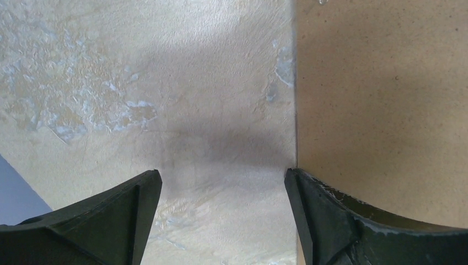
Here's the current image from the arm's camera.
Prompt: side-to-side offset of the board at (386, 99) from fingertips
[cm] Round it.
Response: 9 cm right.

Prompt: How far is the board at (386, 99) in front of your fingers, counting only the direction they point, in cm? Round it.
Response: 2 cm.

